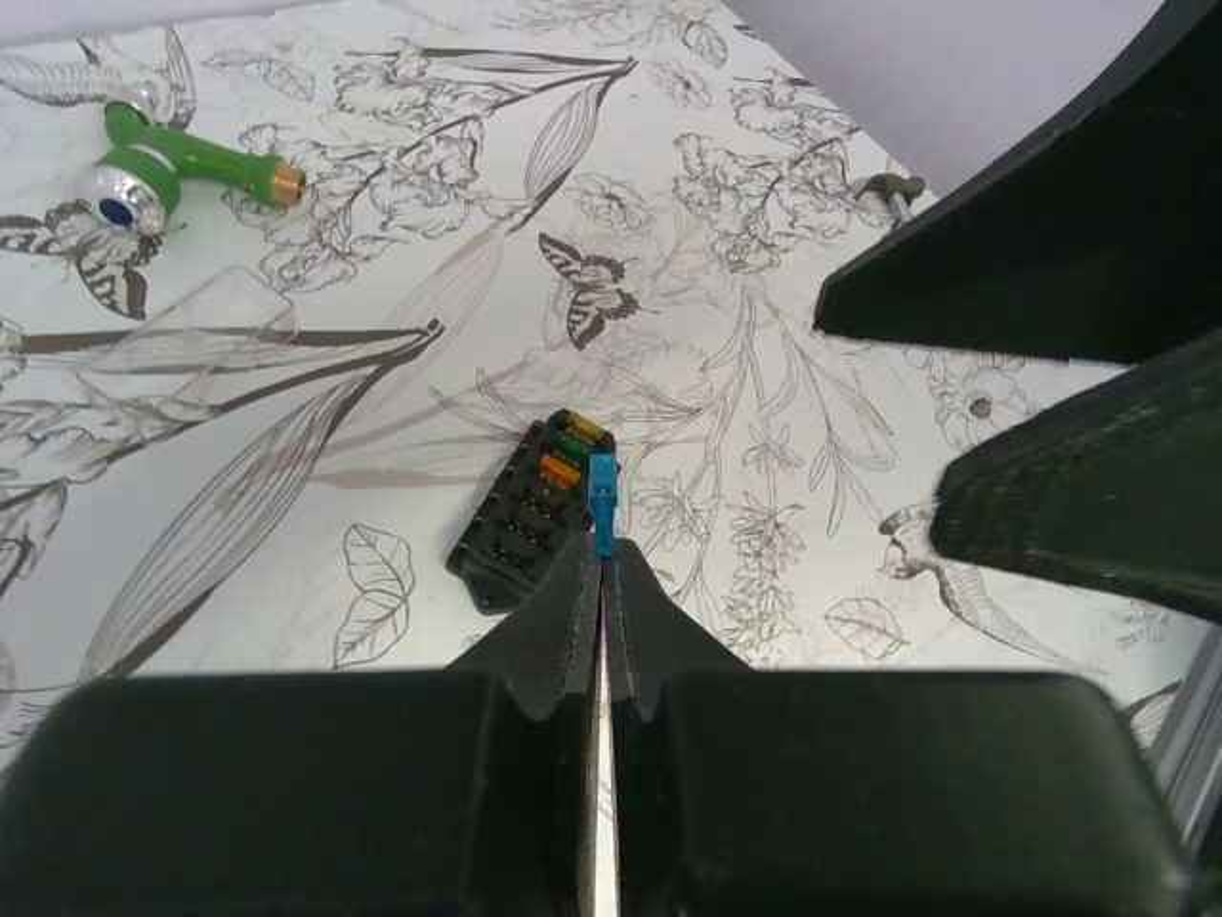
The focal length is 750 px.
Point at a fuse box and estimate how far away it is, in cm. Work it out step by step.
Position in the image: (543, 511)
Edge pixels: (476, 603), (594, 423)
Apparent span = sqrt((594 - 476)**2 + (603 - 423)**2) = 215 px
True span ~ 10.2 cm
Distance from the camera = focal length * true span / apparent span = 750 * 10.2 / 215 = 35.6 cm
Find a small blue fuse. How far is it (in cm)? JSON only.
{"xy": [606, 493], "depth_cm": 13.7}
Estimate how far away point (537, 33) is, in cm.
58.4
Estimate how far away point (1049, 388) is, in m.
0.55
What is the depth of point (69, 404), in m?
0.33
